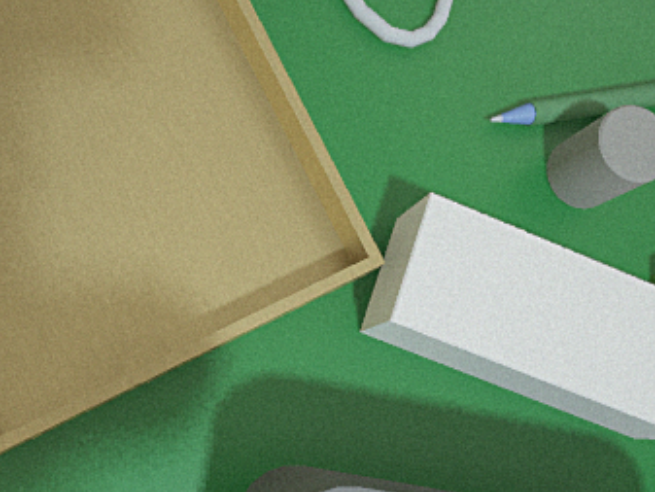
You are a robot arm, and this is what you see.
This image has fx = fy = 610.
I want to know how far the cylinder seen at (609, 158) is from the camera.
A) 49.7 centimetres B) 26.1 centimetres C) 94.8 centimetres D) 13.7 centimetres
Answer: B) 26.1 centimetres
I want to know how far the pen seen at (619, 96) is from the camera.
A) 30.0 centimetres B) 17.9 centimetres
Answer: A) 30.0 centimetres
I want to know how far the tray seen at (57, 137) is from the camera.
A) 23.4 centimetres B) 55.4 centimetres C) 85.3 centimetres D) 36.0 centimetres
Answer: A) 23.4 centimetres
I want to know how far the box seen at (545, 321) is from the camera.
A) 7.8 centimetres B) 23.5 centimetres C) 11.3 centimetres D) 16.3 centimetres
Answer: B) 23.5 centimetres
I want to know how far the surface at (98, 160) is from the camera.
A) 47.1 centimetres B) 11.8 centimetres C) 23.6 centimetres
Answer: C) 23.6 centimetres
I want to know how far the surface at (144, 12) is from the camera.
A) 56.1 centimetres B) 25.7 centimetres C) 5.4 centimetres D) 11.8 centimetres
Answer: B) 25.7 centimetres
